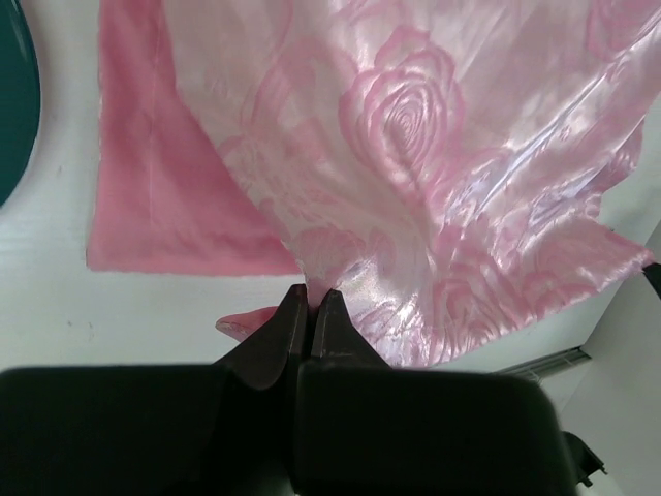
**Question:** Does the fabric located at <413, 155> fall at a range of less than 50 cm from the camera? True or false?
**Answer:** true

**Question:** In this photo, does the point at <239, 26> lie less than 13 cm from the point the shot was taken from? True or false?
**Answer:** false

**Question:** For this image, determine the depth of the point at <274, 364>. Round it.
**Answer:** The depth is 8 cm.

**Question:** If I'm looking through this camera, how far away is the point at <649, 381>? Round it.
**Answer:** 73 cm or so.

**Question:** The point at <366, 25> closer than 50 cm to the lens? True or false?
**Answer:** true

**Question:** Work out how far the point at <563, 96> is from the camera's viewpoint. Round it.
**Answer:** Somewhere near 35 cm.

